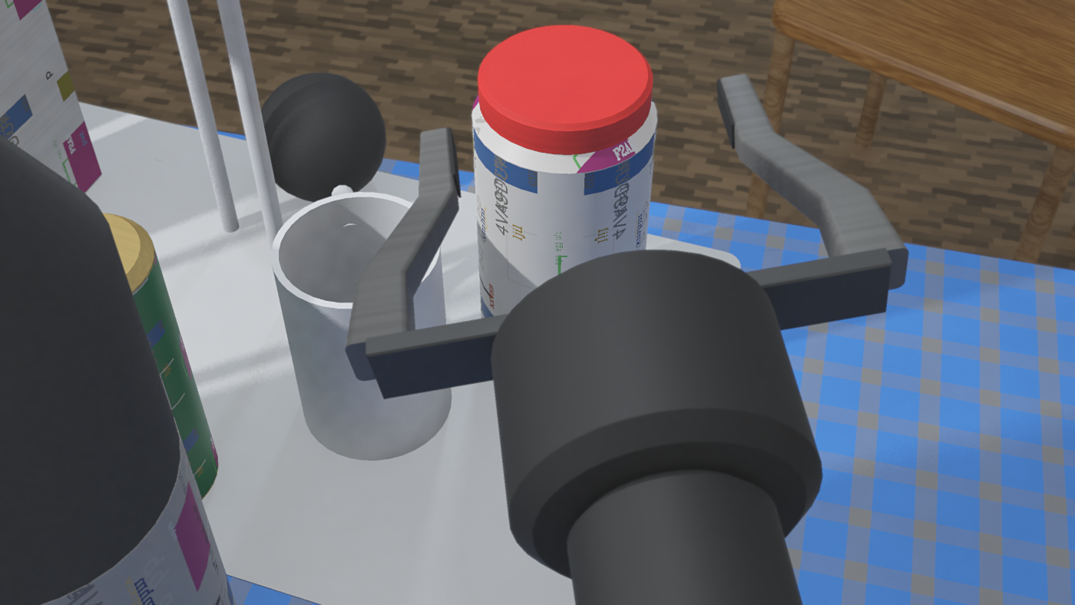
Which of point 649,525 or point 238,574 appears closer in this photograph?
point 649,525

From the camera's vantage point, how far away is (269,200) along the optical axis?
552 millimetres

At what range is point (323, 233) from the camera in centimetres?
52.8

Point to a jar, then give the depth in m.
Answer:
(559, 157), 0.474 m

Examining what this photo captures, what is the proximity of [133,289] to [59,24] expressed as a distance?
2155 millimetres

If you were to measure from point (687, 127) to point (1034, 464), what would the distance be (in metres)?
1.67

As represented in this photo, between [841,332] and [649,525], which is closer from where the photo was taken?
[649,525]

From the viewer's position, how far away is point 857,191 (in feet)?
1.06

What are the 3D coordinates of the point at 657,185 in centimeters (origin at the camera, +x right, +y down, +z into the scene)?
(19.8, -19.3, 206.3)

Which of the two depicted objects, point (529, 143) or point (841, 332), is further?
point (841, 332)

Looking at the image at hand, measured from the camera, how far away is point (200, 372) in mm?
581

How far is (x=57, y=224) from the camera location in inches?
11.28

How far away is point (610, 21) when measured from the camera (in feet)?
7.85

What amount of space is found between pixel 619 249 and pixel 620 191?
3.2 centimetres

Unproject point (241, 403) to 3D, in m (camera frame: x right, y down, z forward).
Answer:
(-0.134, 0.046, 0.568)

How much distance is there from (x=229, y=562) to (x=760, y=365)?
311 millimetres

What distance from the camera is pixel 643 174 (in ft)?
1.63

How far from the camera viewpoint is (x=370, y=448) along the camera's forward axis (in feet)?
1.77
